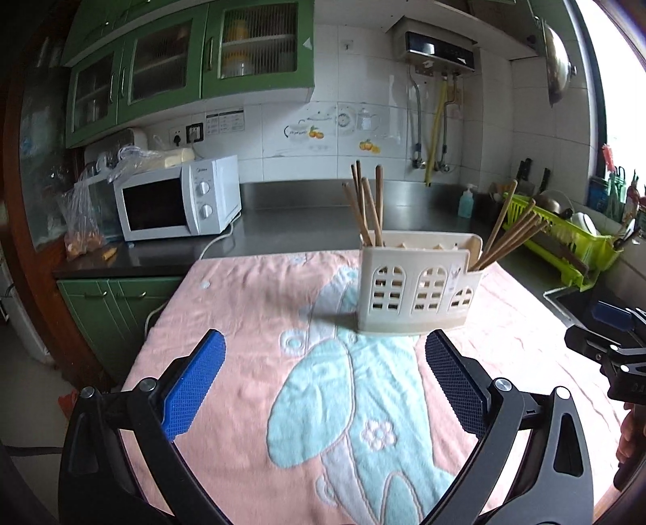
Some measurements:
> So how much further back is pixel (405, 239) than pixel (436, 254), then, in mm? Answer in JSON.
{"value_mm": 59}
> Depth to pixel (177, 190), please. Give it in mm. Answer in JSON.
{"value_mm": 674}
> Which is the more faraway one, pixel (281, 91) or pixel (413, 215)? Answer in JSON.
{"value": "pixel (413, 215)"}
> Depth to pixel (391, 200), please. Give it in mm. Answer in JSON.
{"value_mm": 1131}
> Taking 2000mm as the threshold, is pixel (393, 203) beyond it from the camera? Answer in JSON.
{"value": false}
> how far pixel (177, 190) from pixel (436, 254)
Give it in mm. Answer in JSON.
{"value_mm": 754}
